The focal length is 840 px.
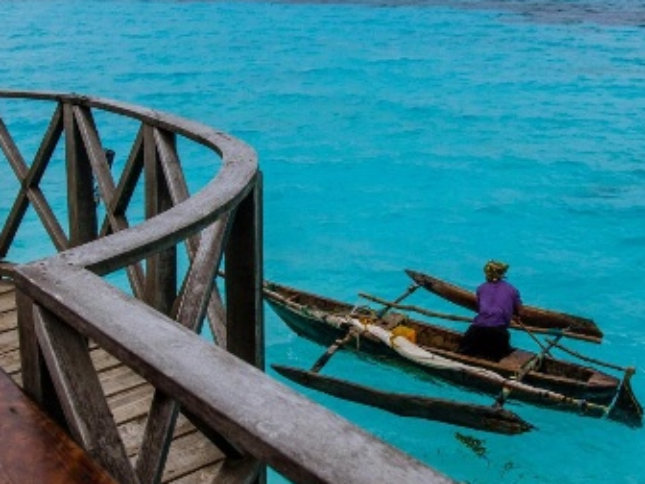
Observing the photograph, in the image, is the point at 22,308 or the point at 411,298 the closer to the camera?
the point at 22,308

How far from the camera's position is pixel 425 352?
9.97 meters

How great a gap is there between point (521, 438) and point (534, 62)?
4170 cm

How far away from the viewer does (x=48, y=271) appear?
2036 mm

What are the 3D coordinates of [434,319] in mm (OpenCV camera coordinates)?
(1957, 1352, 14480)

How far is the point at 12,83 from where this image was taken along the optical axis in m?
46.0

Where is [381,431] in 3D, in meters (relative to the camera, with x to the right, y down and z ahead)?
(0.75, 2.42, 10.69)

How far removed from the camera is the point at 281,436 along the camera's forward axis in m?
1.30

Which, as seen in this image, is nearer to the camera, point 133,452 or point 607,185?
point 133,452

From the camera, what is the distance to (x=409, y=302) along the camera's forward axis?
16948 mm

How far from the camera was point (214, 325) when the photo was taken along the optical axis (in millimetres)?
3553

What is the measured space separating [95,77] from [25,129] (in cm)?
1182

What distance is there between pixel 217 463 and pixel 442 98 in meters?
36.9

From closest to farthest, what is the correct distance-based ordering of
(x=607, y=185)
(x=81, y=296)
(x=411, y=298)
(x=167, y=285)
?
(x=81, y=296), (x=167, y=285), (x=411, y=298), (x=607, y=185)

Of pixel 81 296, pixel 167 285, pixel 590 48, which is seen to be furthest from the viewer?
pixel 590 48

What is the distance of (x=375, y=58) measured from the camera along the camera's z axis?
51261mm

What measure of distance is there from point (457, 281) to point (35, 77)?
35.1m

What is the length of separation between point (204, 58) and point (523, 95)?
22.6m

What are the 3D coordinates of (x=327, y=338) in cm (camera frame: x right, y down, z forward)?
(7, 129, 1117)

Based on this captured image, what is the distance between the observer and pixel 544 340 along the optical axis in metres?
11.9

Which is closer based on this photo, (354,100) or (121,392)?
(121,392)

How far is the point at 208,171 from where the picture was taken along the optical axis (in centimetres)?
2710

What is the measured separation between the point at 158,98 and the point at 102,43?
77.9 feet
